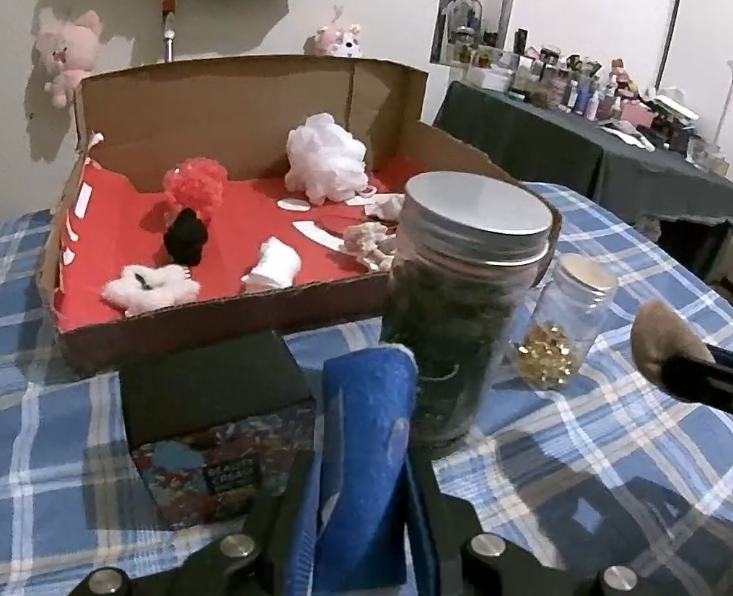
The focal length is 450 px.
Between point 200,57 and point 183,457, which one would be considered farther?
point 200,57

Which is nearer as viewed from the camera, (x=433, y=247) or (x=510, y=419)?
(x=433, y=247)

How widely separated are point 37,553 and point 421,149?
0.490 meters

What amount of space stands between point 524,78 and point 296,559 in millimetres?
1568

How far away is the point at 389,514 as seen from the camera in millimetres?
100

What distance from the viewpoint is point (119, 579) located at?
0.059 meters

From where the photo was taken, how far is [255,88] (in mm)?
409

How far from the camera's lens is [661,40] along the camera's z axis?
155.1 centimetres

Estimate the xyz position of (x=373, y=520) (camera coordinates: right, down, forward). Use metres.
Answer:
(0.002, 0.054, 0.098)

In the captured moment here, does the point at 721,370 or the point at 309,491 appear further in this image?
the point at 721,370

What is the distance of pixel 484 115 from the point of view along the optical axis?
1.254 metres

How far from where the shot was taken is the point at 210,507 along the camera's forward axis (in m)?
0.160

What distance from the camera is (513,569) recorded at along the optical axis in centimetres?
6.5

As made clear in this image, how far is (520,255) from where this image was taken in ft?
0.476

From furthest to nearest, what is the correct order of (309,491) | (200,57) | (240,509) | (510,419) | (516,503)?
1. (200,57)
2. (510,419)
3. (516,503)
4. (240,509)
5. (309,491)

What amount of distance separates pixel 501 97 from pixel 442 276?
4.338 feet

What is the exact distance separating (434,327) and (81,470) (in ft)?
0.581

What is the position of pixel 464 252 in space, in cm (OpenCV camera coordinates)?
(3.2, -1.5, 14.5)

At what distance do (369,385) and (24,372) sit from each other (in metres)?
0.228

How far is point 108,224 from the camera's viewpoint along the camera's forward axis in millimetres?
319

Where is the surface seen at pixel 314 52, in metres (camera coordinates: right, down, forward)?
(-0.144, -0.716, 1.136)

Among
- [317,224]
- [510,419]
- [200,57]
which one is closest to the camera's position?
[510,419]

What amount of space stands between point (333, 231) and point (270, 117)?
0.532 ft
